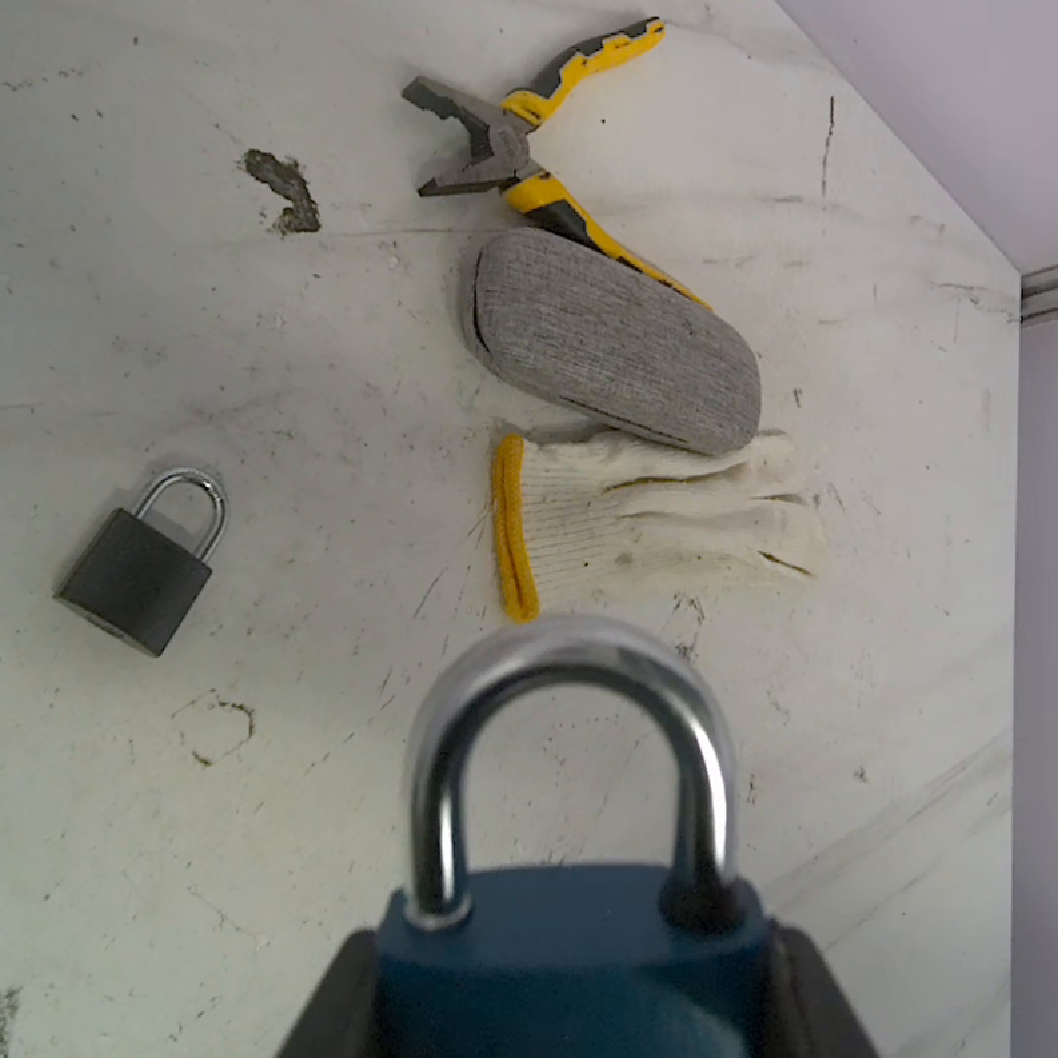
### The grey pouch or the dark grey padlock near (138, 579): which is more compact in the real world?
The dark grey padlock.

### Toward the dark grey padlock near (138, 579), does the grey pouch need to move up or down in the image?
Down.

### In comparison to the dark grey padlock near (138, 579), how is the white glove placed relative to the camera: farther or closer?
Farther.

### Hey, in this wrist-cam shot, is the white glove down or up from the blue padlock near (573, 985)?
Up.

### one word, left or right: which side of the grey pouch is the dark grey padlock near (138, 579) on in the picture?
Left.

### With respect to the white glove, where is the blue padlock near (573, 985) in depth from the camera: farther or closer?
Closer.

